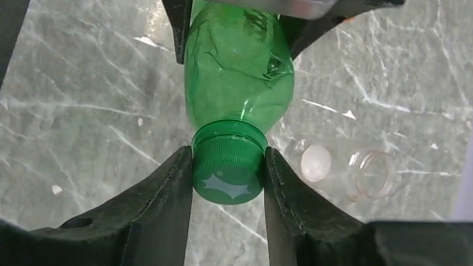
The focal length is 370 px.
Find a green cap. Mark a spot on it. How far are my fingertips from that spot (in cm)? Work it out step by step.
Where the fingertips would meet: pixel (227, 157), depth ~ 14.9 cm
Green cap: pixel (228, 178), depth ~ 14.3 cm
Forward = object depth - fingertip depth = 14.3 - 14.9 = -0.6 cm
Right of the fingertips ~ 0.0 cm
Down from the fingertips ~ 0.8 cm
Distance = sqrt(forward**2 + right**2 + down**2) = sqrt((-0.6)**2 + 0.0**2 + 0.8**2) = 1.0 cm
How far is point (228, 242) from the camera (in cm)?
45.7
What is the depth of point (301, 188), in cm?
9.9
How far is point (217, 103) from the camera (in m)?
0.161
